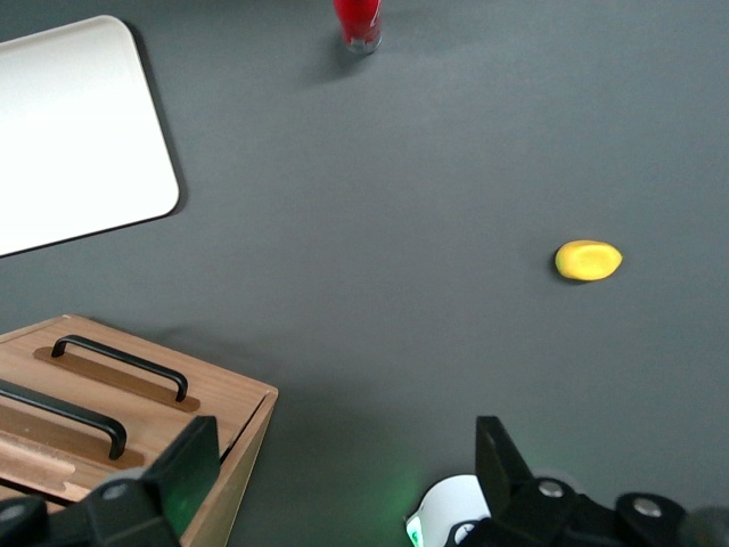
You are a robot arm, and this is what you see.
Prompt: Checking: how far is pixel (603, 321) from my camera right now, in cm? Round it. Spell it out.
Response: sixty-four centimetres

Prompt: Let me check the distance from pixel (677, 136) to pixel (93, 320). Answer in cm. Round it. Spell it out.
Response: eighty-eight centimetres

Prompt: depth from camera for pixel (322, 59)
Answer in cm. Round it. Spell it out.
Response: fifty-nine centimetres

Prompt: How far do you reckon pixel (409, 463) is from pixel (603, 321), in cm? Round it. Spell it out.
Response: thirty-six centimetres

Prompt: 110 centimetres: is pixel (690, 243) farther than that from the camera? Answer yes or no.
Response: no

